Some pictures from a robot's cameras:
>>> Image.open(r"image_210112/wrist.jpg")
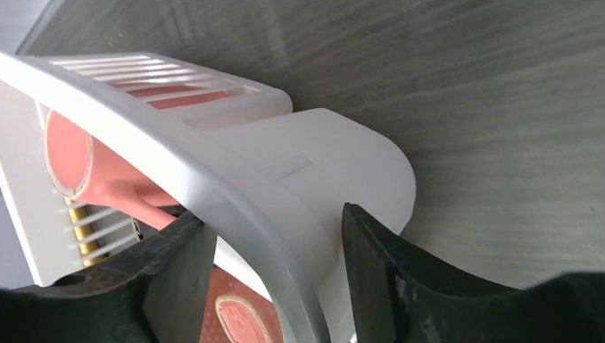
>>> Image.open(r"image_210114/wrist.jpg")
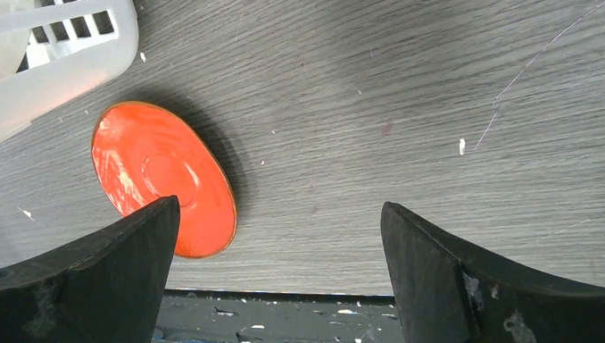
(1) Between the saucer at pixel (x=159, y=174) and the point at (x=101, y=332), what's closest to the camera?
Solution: the point at (x=101, y=332)
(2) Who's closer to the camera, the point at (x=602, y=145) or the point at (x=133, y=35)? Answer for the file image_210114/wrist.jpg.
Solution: the point at (x=602, y=145)
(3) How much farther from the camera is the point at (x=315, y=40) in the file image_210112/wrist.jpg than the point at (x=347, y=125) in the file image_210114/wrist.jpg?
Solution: 4.1cm
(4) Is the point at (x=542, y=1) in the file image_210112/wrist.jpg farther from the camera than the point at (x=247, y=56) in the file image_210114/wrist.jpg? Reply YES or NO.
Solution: NO
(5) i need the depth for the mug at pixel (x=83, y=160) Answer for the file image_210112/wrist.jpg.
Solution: approximately 21.9cm
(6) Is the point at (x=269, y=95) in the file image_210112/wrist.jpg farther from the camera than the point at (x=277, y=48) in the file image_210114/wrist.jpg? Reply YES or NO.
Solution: YES
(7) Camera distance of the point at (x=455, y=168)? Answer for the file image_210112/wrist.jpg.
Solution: approximately 21.7cm
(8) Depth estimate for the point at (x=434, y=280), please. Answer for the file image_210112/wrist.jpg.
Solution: approximately 7.6cm
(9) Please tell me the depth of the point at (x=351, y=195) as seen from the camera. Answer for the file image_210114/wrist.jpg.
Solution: approximately 22.2cm
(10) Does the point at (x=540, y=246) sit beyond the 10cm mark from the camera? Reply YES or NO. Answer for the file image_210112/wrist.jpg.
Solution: YES
